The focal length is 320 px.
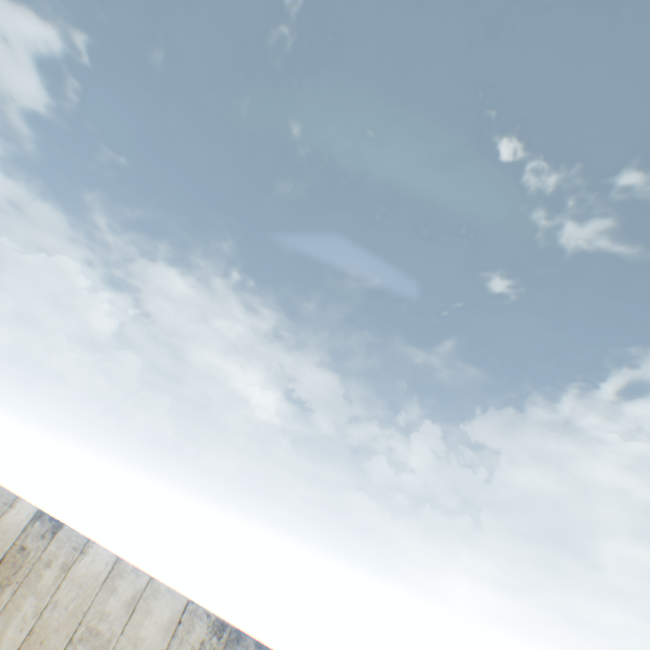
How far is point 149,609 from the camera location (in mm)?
7312

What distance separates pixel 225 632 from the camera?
670 cm

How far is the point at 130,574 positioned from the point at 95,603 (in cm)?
89

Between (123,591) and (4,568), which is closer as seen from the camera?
(123,591)

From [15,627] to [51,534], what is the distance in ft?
6.28

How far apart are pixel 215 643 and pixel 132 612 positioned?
2.27 meters

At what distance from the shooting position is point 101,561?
829 centimetres

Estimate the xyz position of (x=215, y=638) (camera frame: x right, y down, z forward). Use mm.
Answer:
(-2243, 6436, 6676)

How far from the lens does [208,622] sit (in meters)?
6.88

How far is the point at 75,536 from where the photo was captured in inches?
350

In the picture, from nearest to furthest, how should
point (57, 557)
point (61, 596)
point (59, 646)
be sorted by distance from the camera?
point (59, 646) → point (61, 596) → point (57, 557)

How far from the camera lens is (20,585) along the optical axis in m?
8.44

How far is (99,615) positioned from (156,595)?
146cm

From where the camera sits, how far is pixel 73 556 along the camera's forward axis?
857cm

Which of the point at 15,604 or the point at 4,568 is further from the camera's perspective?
the point at 4,568

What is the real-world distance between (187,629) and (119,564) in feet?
8.46

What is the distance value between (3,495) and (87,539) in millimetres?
4326

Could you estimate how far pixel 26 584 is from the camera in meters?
8.41

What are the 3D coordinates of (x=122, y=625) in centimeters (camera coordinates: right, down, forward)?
(-453, 671, 727)

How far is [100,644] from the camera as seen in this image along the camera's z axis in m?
7.14

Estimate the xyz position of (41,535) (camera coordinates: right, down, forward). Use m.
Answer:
(-8.02, 5.96, 9.19)

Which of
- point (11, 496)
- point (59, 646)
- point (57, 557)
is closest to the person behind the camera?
point (59, 646)
